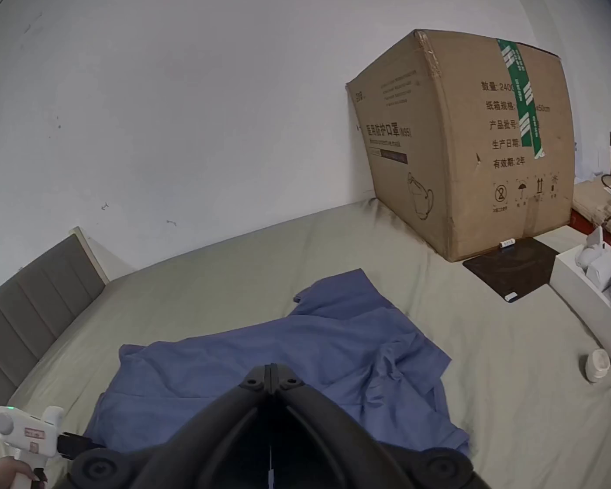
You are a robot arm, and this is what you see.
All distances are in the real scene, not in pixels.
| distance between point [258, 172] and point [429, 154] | 69 centimeters |
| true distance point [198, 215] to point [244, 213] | 21 centimeters |
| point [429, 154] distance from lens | 49 centimeters |
